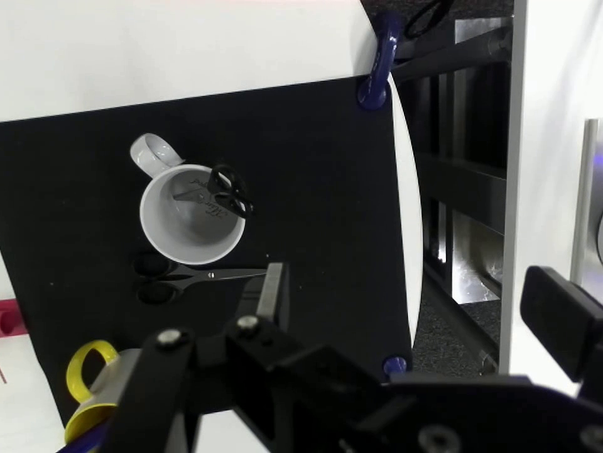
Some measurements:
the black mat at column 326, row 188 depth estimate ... 49.7 cm
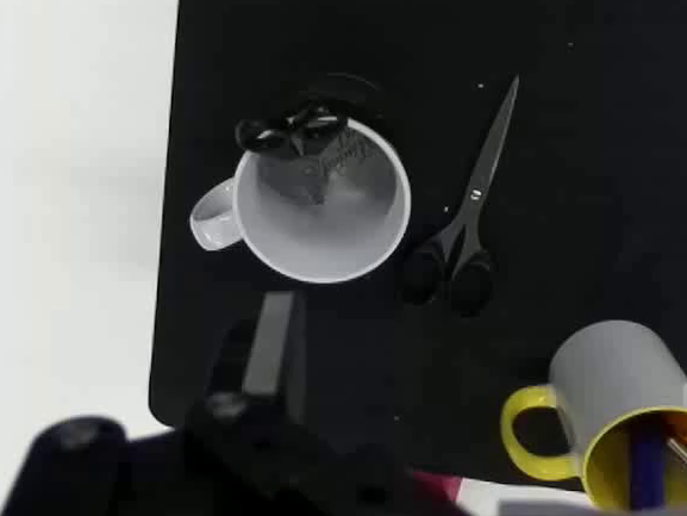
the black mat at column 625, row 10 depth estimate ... 46.3 cm
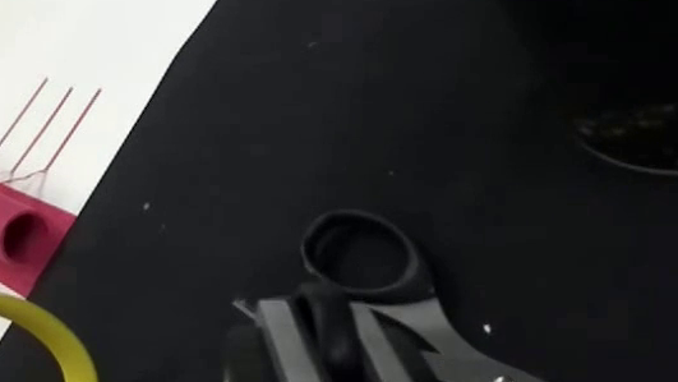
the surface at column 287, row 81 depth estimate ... 37.4 cm
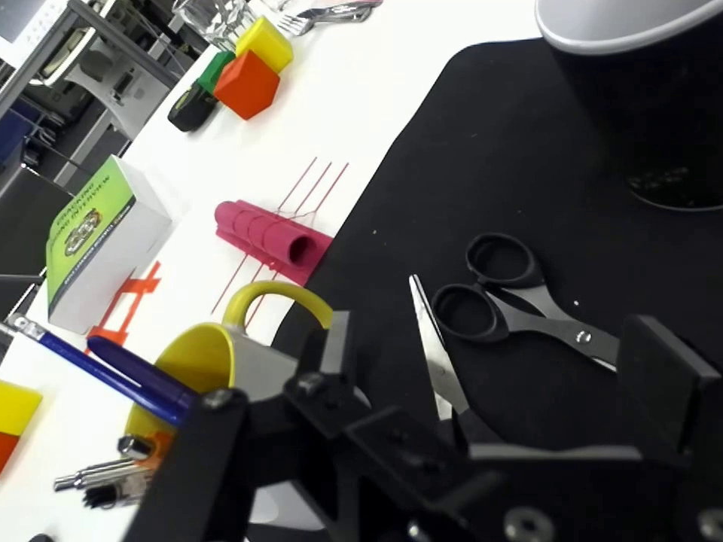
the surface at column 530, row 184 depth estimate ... 30.7 cm
